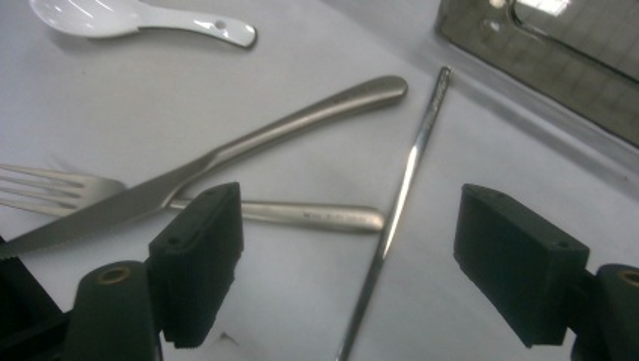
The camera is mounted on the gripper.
Report the depth value at the steel fork @ (302, 215). Answer in mm. Reply in plain English.

160 mm, roughly.

Can you estimate how far the spot at (36, 54) is from the steel knife @ (226, 158), in mm? Reply in plain English.

Close to 154 mm.

Does the steel knife @ (226, 158) fall at a range of less than 300 mm from the camera? Return a boolean.

true

